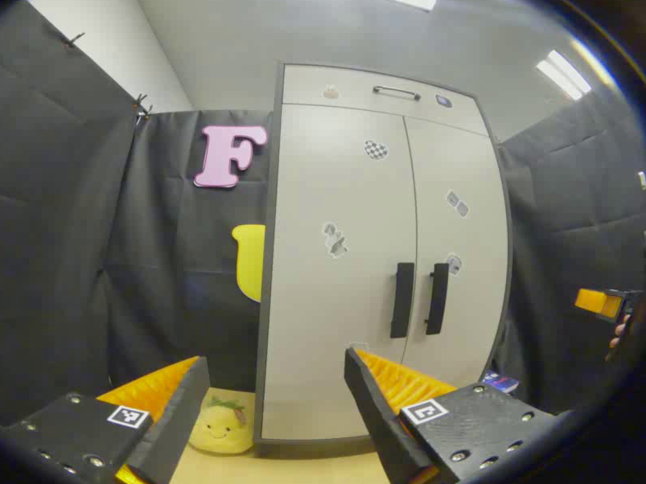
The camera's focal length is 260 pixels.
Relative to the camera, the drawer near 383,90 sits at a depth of 0.49 metres.
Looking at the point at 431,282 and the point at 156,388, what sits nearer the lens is the point at 156,388.
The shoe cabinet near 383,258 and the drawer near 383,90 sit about 0.42 metres from each other.
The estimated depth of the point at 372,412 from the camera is 0.09 metres.
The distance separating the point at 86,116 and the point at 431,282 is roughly 1.23 metres.
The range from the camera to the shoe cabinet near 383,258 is 0.45 metres.
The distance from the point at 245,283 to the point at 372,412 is 0.88 metres.
